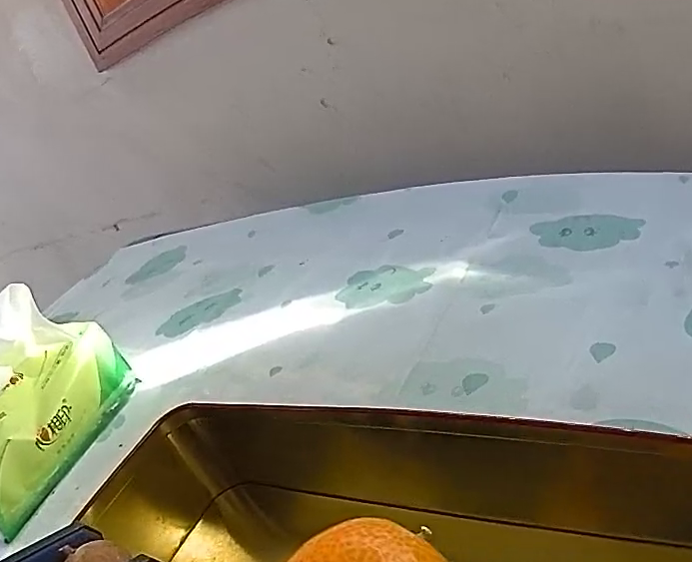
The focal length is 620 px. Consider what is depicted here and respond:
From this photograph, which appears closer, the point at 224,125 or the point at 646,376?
the point at 646,376

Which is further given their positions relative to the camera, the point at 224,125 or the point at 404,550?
the point at 224,125

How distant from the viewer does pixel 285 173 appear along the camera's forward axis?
0.737 meters

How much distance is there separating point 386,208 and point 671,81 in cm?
25.8

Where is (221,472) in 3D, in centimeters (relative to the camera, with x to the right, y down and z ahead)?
(-5.3, 7.9, 24.4)

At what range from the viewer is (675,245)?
0.298 m

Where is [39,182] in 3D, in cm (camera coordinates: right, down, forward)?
(-57.7, -22.1, 107.3)

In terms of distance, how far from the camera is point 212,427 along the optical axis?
23.2 cm

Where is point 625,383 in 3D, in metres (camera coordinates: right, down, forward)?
(0.112, 0.036, 0.226)

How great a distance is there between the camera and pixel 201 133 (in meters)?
0.777

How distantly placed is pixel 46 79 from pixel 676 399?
3.225 ft

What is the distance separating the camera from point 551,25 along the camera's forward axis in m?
0.471

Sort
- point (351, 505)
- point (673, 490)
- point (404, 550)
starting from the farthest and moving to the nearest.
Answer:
point (351, 505) → point (673, 490) → point (404, 550)

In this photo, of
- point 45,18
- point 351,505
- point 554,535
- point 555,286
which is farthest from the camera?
point 45,18

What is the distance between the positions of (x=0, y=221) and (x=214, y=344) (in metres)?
1.157

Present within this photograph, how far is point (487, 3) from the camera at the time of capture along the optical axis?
1.614 feet

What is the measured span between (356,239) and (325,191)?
0.953ft

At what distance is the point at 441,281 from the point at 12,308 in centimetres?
24.3

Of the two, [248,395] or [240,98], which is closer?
[248,395]

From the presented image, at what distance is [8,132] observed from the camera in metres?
1.036

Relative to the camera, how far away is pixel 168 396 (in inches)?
13.69

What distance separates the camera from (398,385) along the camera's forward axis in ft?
0.908

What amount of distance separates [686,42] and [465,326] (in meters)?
0.323
